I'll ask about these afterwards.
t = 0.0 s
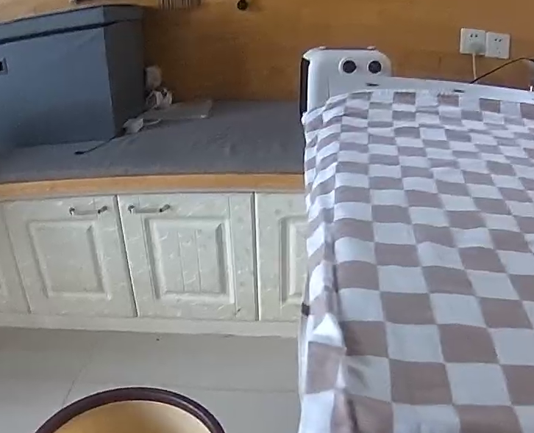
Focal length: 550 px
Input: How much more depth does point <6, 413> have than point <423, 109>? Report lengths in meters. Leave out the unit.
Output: 0.38
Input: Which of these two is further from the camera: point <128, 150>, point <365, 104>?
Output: point <128, 150>
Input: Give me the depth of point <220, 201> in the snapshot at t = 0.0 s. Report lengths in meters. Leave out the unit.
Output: 1.34
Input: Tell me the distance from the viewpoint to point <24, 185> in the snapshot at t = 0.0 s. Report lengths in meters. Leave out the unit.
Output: 1.33
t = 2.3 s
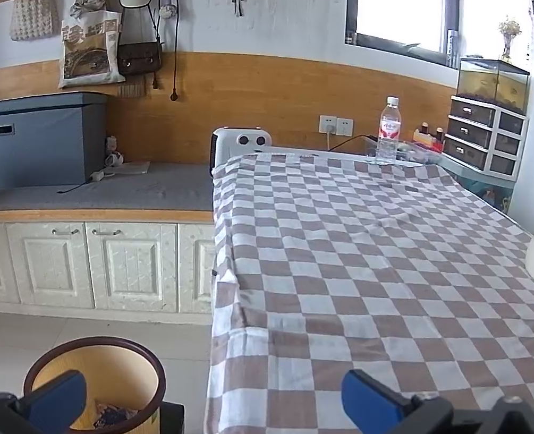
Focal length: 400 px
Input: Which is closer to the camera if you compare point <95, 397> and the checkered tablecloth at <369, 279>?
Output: checkered tablecloth at <369, 279>
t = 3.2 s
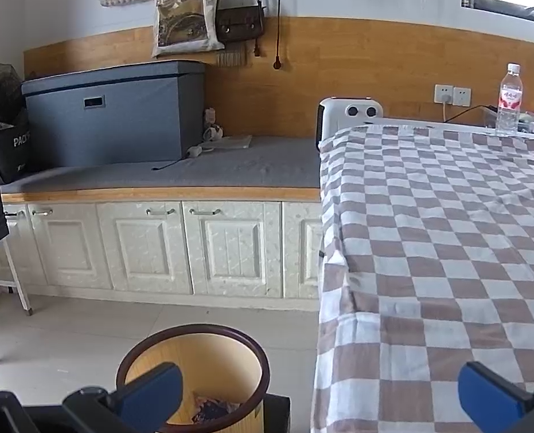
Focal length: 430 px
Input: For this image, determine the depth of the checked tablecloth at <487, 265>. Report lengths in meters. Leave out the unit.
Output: 0.43
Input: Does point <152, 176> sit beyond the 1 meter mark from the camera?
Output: yes
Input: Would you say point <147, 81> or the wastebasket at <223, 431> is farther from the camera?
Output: point <147, 81>
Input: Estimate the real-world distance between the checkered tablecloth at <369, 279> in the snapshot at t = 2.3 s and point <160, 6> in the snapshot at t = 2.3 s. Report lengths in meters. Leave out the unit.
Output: 1.65
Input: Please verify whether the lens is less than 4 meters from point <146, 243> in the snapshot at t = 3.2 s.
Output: yes
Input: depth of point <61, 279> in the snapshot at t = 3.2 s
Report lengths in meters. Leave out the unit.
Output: 1.68
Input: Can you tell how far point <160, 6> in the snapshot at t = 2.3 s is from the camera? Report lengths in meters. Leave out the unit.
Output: 1.60
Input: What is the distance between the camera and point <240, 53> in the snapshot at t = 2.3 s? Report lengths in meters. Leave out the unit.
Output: 1.74
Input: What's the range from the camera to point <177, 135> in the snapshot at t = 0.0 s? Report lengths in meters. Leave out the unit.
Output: 1.49
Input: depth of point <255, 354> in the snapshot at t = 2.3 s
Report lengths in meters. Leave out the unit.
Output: 0.33
